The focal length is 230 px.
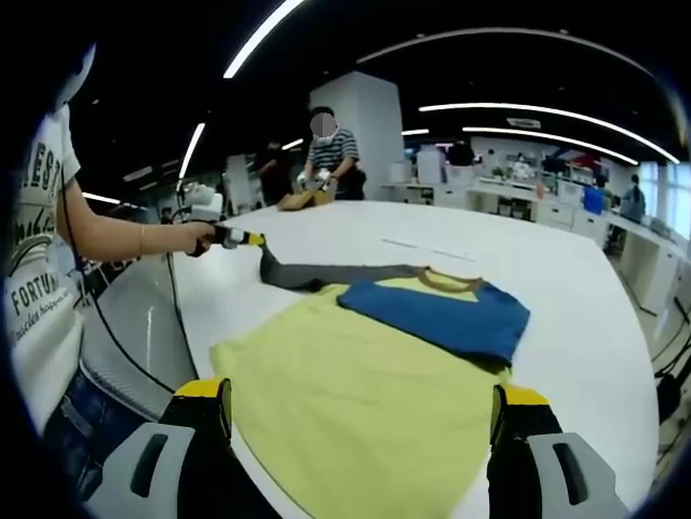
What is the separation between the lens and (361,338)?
307mm

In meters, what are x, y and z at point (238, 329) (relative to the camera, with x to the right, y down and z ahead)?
(-0.203, 0.088, 0.344)

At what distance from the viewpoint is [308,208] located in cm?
148.0

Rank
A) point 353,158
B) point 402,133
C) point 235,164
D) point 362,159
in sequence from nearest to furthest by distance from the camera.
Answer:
point 353,158, point 362,159, point 402,133, point 235,164

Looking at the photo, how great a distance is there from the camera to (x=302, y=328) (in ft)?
1.101

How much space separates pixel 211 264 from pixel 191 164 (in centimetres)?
478.3

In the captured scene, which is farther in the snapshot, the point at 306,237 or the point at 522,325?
the point at 306,237

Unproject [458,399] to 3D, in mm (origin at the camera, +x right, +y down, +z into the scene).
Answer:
(105, 128, 198)

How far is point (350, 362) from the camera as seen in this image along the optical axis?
0.269 meters

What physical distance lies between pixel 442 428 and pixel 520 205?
16.800 ft

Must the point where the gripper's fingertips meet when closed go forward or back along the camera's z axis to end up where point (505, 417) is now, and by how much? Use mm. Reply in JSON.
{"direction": "back", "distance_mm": 64}

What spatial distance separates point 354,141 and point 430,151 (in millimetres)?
1136

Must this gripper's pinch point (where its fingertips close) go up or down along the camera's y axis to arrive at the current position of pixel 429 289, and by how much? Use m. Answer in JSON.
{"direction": "up", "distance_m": 0.034}

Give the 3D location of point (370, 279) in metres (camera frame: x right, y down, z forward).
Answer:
(0.026, 0.004, 0.456)

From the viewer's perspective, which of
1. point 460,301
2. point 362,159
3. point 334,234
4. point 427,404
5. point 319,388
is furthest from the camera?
point 362,159

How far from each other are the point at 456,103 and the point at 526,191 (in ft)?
10.099

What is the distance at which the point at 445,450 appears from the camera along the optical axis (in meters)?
0.151

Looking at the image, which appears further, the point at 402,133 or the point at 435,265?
the point at 402,133

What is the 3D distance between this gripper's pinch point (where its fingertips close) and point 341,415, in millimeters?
115

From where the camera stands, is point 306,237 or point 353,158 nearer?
point 306,237

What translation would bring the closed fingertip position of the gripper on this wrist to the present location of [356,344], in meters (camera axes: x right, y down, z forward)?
(-0.012, 0.034, 0.170)

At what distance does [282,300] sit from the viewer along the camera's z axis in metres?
0.421

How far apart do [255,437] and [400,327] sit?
0.235m

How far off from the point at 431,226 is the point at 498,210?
445.7 centimetres

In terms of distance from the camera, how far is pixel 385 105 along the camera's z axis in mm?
2823

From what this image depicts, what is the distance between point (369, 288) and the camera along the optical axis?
1.363 ft

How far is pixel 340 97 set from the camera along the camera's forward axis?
253.8cm
